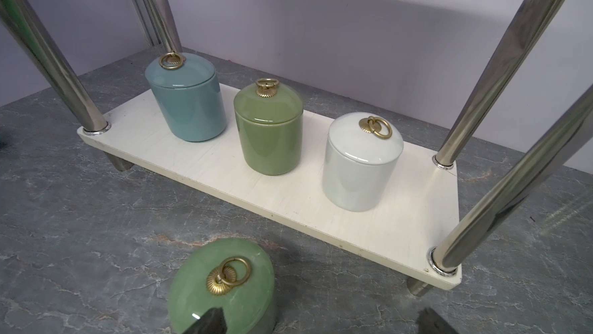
From the camera's view, is it false that the pale blue canister at <181, 77> is to the right of the gripper?
yes
If the pale blue canister at <181, 77> is towed to the right on screen, is it being pulled toward the white tea canister at <364, 149>?
yes
From the camera's view, to sweep the white tea canister at <364, 149> away from the gripper, do you sweep to the left?
no
